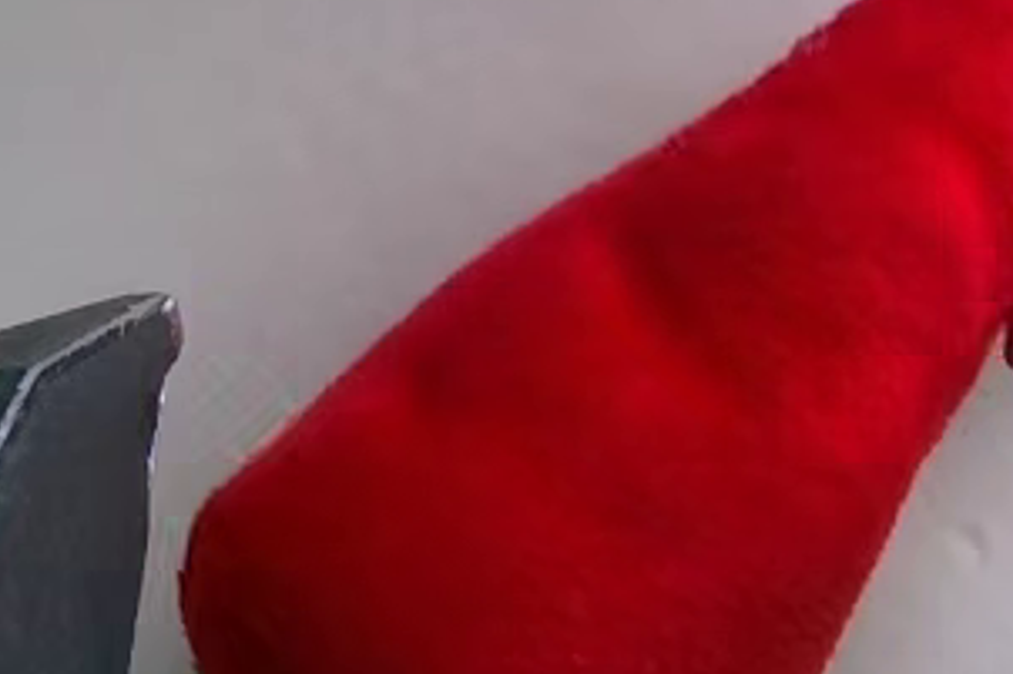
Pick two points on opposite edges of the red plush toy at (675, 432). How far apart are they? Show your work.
True size ≈ 4.2 cm
Edge pixels: (495, 242), (850, 616)
Size in pixels = sqrt((850 - 495)^2 + (616 - 242)^2) = 516 px
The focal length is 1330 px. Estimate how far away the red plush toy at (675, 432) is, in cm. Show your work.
Distance = focal length * true size / size in pixels = 1330 * 4.2 / 516 = 10.8 cm
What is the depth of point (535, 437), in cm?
10.0
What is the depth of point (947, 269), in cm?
10.6
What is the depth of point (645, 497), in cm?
9.8
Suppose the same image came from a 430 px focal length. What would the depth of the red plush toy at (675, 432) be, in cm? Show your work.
Distance = focal length * true size / size in pixels = 430 * 4.2 / 516 = 3.5 cm
